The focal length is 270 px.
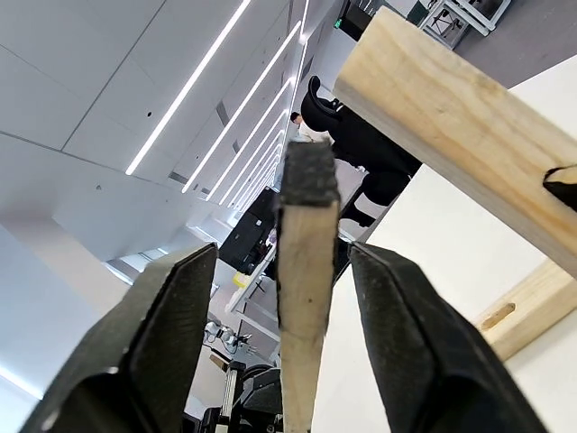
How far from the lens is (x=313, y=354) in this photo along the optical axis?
8.9 cm

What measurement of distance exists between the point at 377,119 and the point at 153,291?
4.50 inches

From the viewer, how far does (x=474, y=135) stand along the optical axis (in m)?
0.112

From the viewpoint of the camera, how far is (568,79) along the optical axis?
352 millimetres

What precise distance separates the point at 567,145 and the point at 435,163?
0.156 feet

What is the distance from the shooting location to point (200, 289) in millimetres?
88

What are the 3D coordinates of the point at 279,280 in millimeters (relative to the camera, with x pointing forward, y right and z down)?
(74, -2, 13)

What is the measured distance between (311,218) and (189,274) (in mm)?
39

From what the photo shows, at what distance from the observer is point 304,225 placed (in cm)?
6.8

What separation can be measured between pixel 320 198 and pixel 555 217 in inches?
4.22

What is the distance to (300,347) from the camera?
0.086 m

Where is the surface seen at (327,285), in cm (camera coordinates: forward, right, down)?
(7.4, 1.1, 1.4)

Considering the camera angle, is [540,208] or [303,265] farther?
[540,208]

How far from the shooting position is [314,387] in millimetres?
100

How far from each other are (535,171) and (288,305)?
112 mm

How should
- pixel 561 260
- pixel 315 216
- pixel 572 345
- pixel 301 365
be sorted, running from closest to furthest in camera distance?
pixel 315 216 → pixel 301 365 → pixel 561 260 → pixel 572 345

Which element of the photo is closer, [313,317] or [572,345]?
[313,317]

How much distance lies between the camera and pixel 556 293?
0.203 metres

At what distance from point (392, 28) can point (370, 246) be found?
0.311 feet

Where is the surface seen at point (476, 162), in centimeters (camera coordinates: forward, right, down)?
(11.2, 7.8, -2.9)

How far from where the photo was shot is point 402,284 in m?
0.068

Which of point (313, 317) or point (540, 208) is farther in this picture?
point (540, 208)

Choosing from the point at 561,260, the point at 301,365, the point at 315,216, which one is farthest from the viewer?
the point at 561,260
